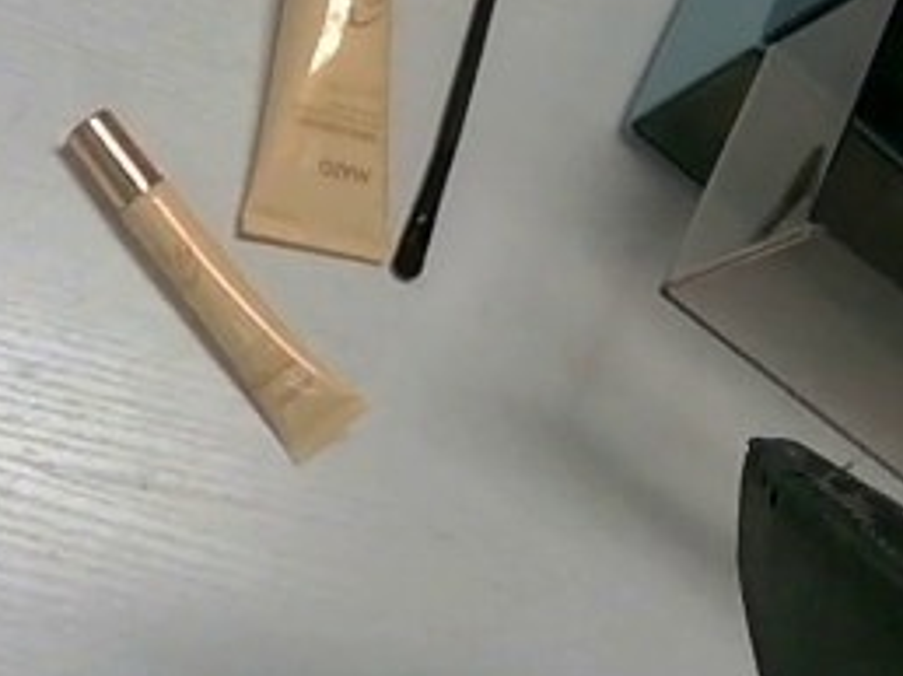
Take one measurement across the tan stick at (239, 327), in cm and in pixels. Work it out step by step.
True size ~ 12.7 cm
Edges: (70, 131), (335, 438)
Size in the image = sqrt((335 - 70)**2 + (438 - 131)**2) = 406 px
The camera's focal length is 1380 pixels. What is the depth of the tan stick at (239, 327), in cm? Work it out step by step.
Depth = focal length * true size / size in the image = 1380 * 12.7 / 406 = 43.2 cm
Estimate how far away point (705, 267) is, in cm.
42.5
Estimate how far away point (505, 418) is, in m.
0.483
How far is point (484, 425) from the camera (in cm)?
47.9
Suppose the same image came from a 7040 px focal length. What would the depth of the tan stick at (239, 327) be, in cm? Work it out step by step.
Depth = focal length * true size / size in the image = 7040 * 12.7 / 406 = 220.2 cm
